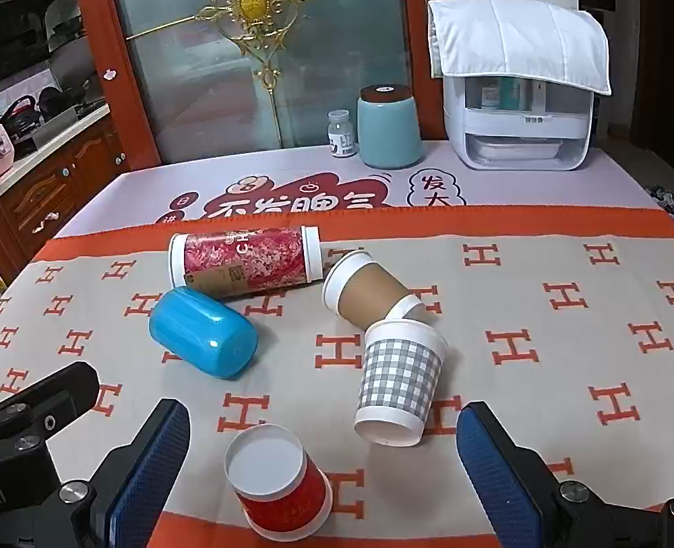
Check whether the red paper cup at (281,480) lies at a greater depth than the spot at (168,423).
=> yes
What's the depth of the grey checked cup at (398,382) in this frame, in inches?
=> 12.0 inches
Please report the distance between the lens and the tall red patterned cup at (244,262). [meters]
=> 0.452 meters
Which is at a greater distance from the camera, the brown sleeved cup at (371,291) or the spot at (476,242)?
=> the spot at (476,242)
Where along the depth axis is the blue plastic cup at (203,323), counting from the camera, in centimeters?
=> 38.5 centimeters
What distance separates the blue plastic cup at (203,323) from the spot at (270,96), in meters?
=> 0.644 meters
